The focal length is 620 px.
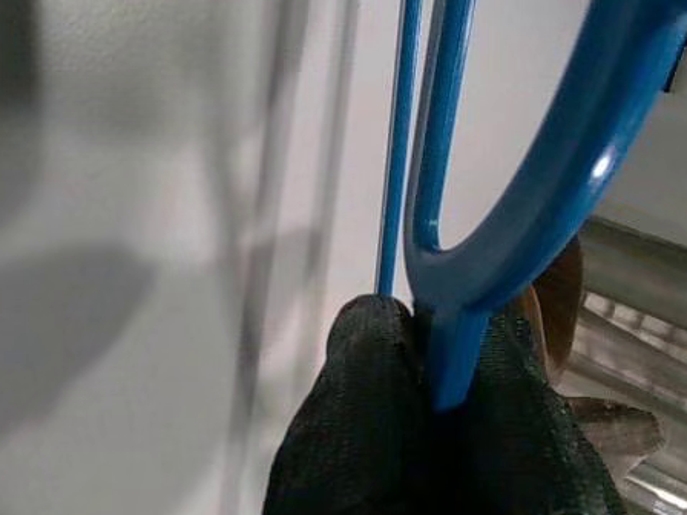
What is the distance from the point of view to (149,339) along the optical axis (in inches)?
4.53

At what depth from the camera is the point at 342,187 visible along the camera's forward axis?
6.38 inches

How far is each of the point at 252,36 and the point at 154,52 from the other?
24 millimetres

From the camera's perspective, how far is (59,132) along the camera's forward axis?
0.084m

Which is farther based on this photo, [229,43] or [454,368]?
[229,43]

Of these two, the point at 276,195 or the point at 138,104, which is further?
the point at 276,195

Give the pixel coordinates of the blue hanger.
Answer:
[568, 167]

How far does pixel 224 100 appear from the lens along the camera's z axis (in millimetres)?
111

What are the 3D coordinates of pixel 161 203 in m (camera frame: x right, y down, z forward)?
(-0.031, -0.009, 0.106)

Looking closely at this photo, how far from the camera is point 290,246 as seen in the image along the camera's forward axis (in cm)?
15.0

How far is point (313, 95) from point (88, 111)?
2.34 inches

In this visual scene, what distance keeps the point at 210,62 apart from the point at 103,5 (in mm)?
24

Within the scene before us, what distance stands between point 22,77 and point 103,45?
1.2 cm

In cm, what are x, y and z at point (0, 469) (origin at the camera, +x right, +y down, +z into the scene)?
(-5.2, 3.2, 9.7)

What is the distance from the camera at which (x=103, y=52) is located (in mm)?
86

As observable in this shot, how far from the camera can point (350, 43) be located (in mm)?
143

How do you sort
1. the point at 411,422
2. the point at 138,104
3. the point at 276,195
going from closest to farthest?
the point at 411,422 < the point at 138,104 < the point at 276,195

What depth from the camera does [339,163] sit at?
157mm
